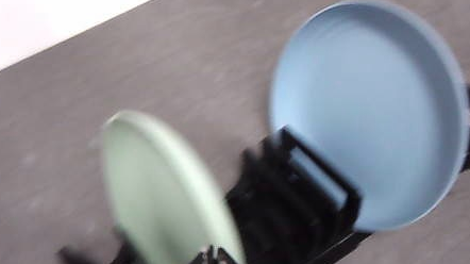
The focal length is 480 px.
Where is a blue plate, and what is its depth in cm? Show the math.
Pixel: (369, 86)
Endpoints: (306, 23), (447, 191)
Size in the image = √((447 - 306)² + (191 - 23)²) = 219 px
True size ≈ 19.6 cm
Depth = focal length × true size / size in the image = 480 × 19.6 / 219 = 43.0 cm
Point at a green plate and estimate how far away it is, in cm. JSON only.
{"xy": [170, 211], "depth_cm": 40.9}
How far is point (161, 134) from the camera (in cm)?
31.4
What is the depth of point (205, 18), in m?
0.709
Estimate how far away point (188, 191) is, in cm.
29.4
